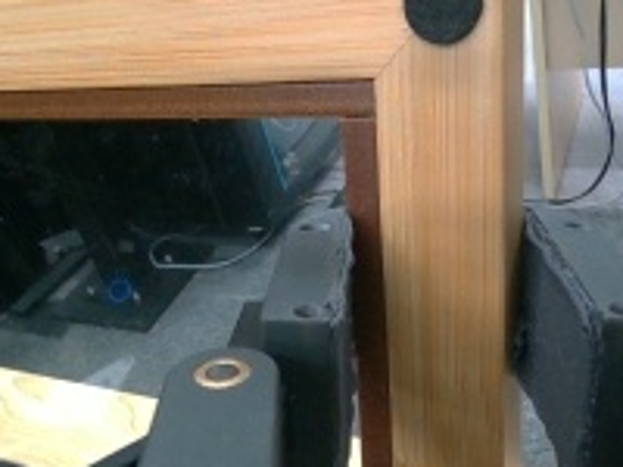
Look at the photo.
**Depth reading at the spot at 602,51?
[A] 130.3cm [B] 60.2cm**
[A]

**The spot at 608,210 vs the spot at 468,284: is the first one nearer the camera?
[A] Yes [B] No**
[B]

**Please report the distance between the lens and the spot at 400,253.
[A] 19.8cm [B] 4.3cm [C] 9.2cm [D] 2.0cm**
[C]

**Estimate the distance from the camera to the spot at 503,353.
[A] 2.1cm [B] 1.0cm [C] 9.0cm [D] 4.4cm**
[C]

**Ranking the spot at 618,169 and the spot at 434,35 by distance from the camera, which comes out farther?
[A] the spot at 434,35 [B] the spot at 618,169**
[B]

